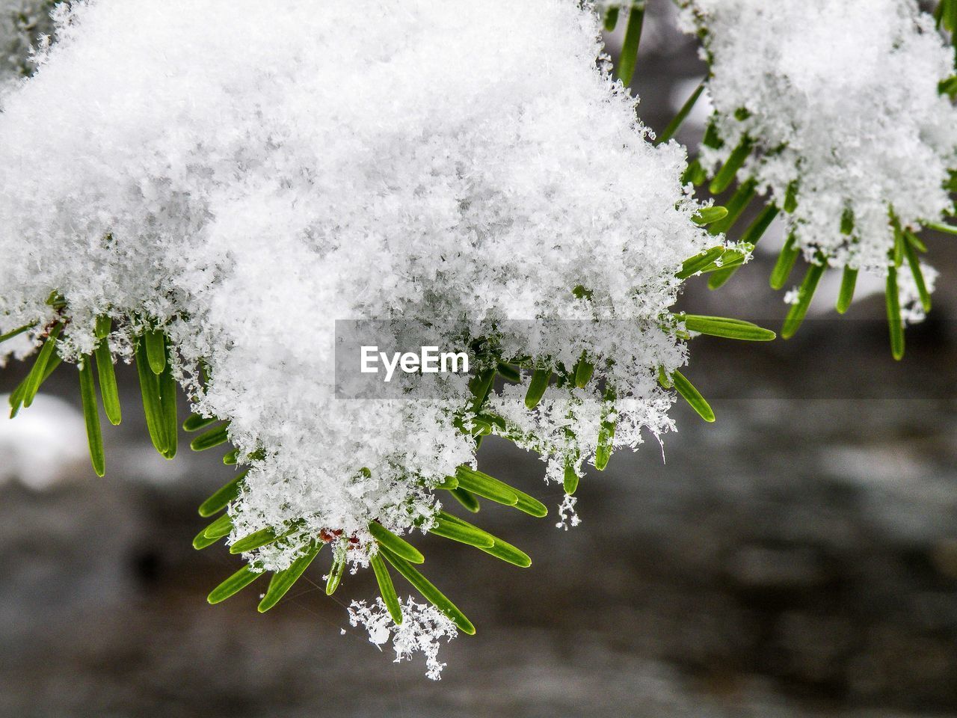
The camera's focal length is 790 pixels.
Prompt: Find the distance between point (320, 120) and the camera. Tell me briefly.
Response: Looks like 103 mm.

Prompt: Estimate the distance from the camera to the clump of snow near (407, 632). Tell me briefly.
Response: 110 mm.

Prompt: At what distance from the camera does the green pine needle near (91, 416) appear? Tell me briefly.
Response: About 115 mm from the camera.

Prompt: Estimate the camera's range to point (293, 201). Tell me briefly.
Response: Close to 101 mm.

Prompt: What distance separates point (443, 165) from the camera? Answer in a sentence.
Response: The camera is 101 mm from point (443, 165).

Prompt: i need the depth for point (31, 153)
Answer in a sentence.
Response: The depth is 106 mm.

